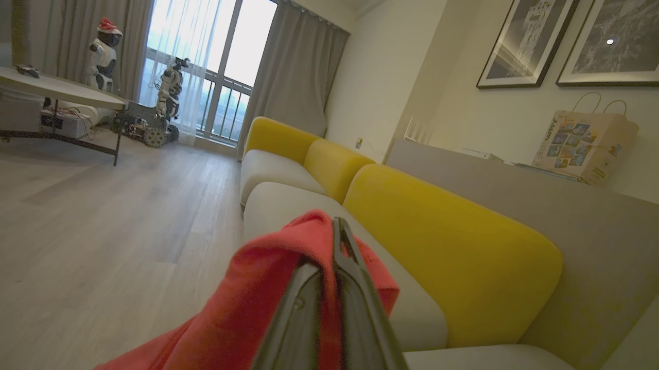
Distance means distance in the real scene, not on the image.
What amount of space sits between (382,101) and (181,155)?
6.791 feet

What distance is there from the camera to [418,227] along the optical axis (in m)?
1.033

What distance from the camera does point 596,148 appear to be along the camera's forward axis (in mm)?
915

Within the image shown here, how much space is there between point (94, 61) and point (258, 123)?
60.46 inches

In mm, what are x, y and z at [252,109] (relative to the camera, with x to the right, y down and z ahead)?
(-972, -960, 3258)

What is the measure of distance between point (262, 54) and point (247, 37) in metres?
0.304

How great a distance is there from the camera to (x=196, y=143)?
319.1 cm

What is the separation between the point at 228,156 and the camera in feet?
10.741

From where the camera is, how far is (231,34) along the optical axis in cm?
311.4

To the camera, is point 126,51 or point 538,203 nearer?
point 538,203

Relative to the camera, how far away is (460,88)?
1.832 metres

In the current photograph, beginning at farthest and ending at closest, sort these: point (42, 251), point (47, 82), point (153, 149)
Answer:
point (153, 149)
point (47, 82)
point (42, 251)

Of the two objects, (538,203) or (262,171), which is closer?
(538,203)

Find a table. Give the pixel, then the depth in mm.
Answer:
(56, 89), 1403 mm

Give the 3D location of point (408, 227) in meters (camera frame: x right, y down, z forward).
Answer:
(0.339, 0.183, 1.083)

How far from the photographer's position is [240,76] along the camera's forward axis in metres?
3.276

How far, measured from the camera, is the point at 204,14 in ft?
9.522

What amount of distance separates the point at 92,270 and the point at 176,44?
9.473 ft
